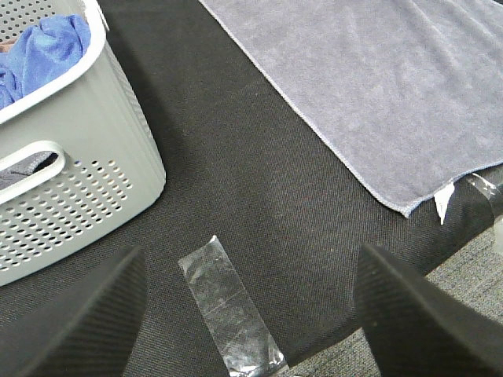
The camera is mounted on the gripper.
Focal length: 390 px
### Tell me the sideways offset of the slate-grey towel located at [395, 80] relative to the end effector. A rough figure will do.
right by 178 millimetres

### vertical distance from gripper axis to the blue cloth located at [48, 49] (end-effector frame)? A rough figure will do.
up by 44 millimetres

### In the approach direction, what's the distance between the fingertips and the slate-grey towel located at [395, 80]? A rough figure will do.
367 millimetres

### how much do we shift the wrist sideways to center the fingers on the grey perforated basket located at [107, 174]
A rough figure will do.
left by 120 millimetres

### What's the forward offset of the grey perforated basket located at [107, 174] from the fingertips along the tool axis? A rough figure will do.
214 millimetres

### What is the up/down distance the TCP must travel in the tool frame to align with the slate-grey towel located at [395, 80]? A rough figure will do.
up by 9 millimetres

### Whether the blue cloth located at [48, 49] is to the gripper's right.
no

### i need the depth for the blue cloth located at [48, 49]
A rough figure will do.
444 millimetres

